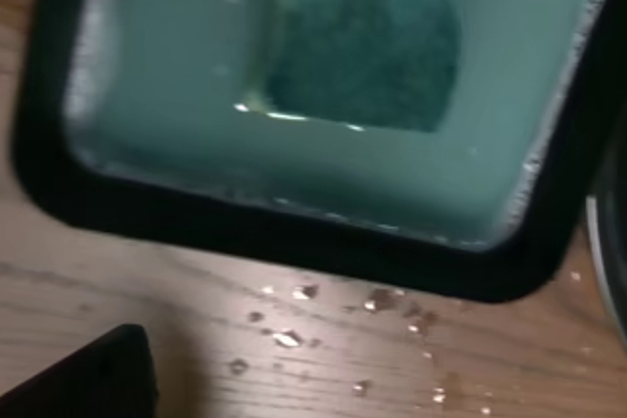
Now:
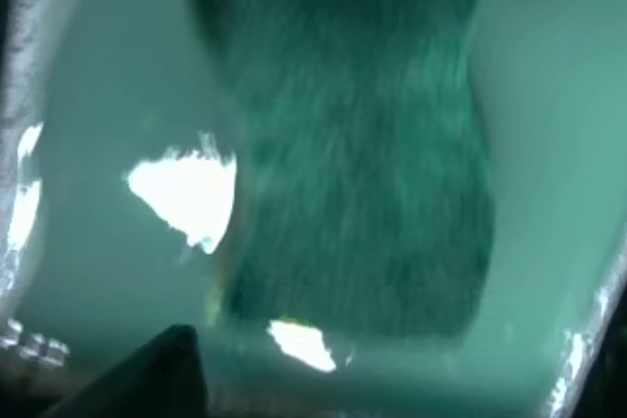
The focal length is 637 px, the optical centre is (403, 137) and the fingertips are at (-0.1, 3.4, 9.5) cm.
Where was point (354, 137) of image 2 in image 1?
out of view
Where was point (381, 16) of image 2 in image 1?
out of view
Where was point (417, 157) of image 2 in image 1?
out of view
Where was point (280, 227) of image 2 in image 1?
[306, 29]
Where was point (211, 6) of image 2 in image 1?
out of view
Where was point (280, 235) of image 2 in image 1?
[305, 35]
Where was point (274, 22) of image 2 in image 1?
out of view
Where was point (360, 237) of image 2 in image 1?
[363, 36]
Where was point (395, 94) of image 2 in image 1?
out of view
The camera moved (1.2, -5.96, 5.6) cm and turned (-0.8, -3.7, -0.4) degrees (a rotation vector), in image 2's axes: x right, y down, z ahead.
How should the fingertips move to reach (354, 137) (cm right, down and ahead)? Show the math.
In image 1: out of view, so can't triangulate
Depth by eye: about 14.7 cm
Right of the camera = (x - centre x) * depth / focal length = (354 - 403) * 14.7 / 637 = -1.1 cm
Down from the camera = (y - centre y) * depth / focal length = (137 - 137) * 14.7 / 637 = 0.0 cm
From the fingertips = (right, down, depth) - fingertips = (-1.1, 0.0, 14.7) - (-0.1, 3.4, 9.5) = (-1.0, -3.4, 5.2) cm
If I closed now, would that point be between the fingertips? no
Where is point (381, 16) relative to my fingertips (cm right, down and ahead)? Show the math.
In image 1: out of view, so can't triangulate
Depth by eye: about 14.0 cm
Right of the camera = (x - centre x) * depth / focal length = (381 - 403) * 14.0 / 637 = -0.5 cm
Down from the camera = (y - centre y) * depth / focal length = (16 - 137) * 14.0 / 637 = -2.7 cm
From the fingertips = (right, down, depth) - fingertips = (-0.5, -2.7, 14.0) - (-0.1, 3.4, 9.5) = (-0.4, -6.1, 4.5) cm
If I closed now, would that point be between the fingertips? no
